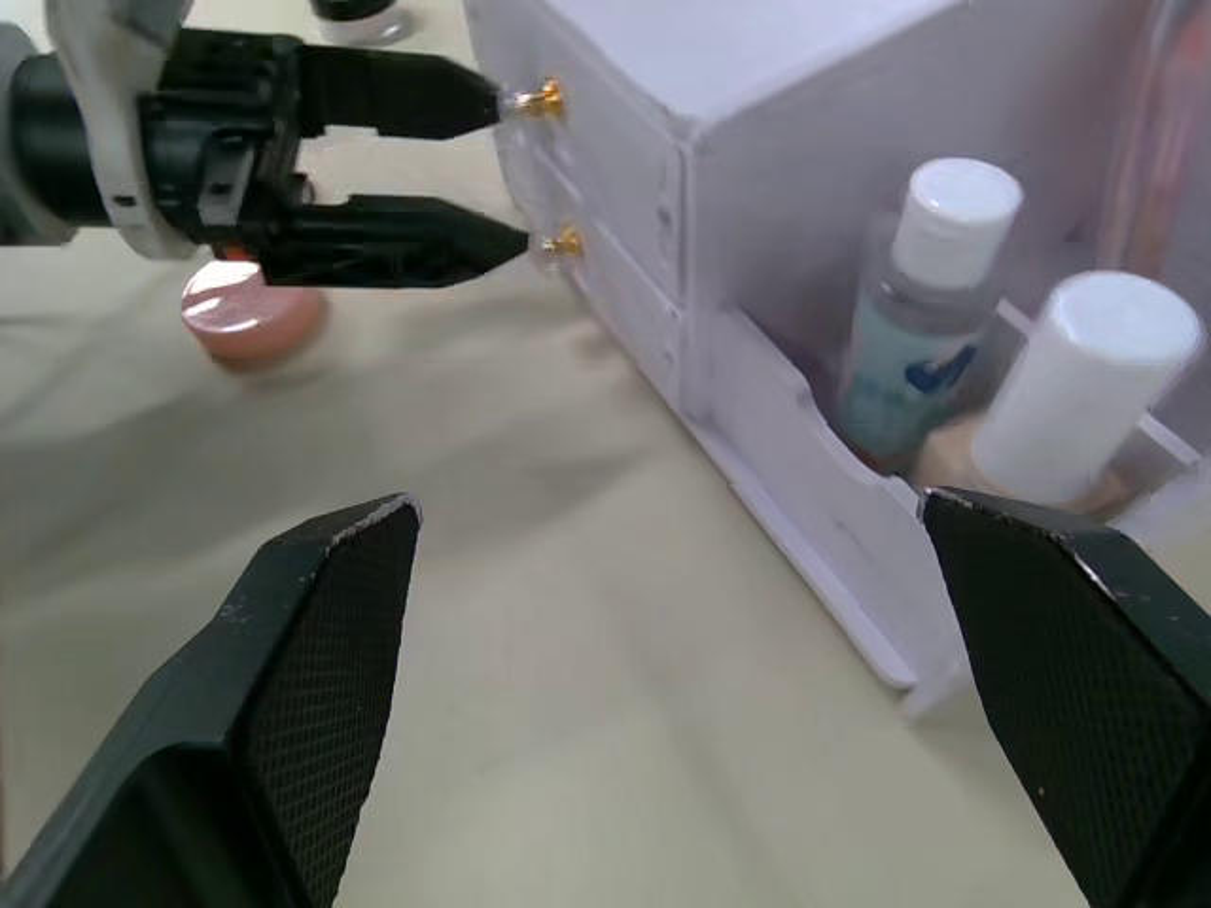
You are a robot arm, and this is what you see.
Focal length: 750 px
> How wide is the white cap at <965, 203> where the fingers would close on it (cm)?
approximately 2.2 centimeters
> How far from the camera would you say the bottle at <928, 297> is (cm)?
approximately 16.4 centimeters
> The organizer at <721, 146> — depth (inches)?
approximately 6.6 inches
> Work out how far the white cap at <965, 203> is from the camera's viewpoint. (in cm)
approximately 14.9 centimeters
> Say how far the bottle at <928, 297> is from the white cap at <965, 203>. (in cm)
approximately 2.2 centimeters
